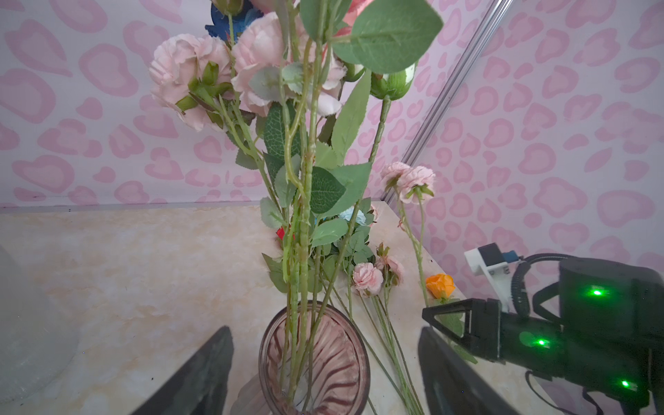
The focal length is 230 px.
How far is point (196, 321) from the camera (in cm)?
37.8
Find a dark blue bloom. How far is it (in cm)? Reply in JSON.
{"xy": [218, 29], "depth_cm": 21.0}
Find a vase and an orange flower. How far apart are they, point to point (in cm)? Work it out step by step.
Vase: at (340, 374), depth ≈ 21.5 cm
Orange flower: at (441, 287), depth ≈ 58.2 cm
Offset in the image plane ≈ 28.4 cm
Depth offset = 58.2 − 21.5 = 36.7 cm
Straight-line distance = √(offset in the image plane² + depth offset²) = √(28.4² + 36.7²) = 46.4 cm
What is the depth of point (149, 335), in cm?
34.3
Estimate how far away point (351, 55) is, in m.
0.119
